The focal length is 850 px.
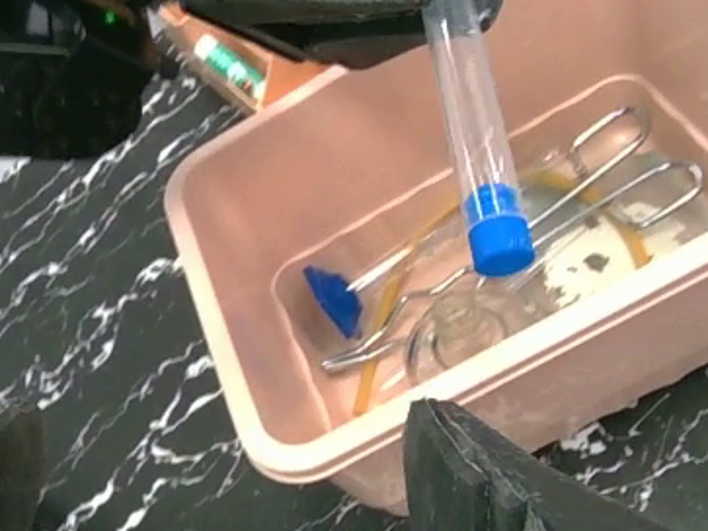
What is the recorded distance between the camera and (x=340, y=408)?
0.505 metres

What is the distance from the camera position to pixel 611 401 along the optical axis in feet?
1.430

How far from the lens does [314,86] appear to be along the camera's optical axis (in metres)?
0.468

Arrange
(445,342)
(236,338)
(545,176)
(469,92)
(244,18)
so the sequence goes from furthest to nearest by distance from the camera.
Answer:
(545,176) > (445,342) > (236,338) > (244,18) > (469,92)

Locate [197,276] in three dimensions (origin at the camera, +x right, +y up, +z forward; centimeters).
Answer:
(-7.9, -0.6, 42.1)

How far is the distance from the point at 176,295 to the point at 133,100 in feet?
0.961

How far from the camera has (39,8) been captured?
0.324m

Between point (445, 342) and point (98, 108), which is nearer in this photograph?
point (98, 108)

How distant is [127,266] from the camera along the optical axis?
0.659m

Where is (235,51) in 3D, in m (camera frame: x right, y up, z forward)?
(-0.096, 0.168, 0.674)

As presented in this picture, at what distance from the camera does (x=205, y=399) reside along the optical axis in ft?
1.839

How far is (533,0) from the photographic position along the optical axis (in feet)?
1.563

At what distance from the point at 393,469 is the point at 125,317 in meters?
0.316

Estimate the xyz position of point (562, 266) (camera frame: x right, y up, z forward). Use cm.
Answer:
(11.7, -0.1, 49.5)

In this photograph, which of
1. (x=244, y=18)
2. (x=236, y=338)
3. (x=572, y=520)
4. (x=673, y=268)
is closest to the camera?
(x=572, y=520)

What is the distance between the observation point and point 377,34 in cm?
23.9

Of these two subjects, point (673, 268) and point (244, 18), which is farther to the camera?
point (673, 268)

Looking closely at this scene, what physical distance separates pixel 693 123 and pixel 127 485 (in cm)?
40.6

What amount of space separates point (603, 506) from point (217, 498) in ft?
1.478

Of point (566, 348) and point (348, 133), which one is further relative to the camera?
point (348, 133)

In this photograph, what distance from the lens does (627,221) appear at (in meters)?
0.487

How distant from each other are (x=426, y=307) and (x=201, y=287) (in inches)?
6.29

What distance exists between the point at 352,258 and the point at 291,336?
0.224ft
